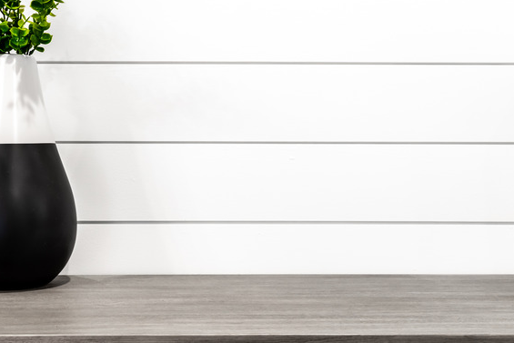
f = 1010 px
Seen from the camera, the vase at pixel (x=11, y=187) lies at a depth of 1.65 meters.
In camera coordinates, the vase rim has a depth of 1.70 meters.
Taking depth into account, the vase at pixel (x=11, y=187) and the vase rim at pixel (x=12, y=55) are 0.23 meters apart.
